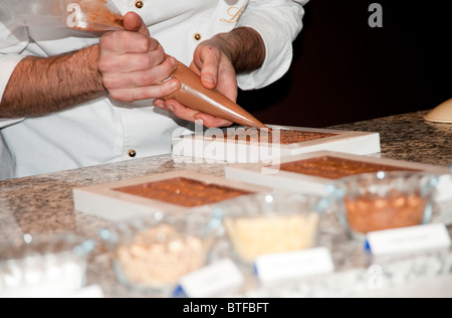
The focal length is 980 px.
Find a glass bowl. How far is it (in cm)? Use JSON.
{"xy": [161, 249], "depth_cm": 85.5}
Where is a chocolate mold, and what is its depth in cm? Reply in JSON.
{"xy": [267, 143], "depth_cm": 127.3}
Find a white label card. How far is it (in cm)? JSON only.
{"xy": [293, 265], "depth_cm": 87.6}
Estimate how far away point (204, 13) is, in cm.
163.4
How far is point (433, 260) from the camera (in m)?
0.892
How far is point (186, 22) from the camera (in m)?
1.618
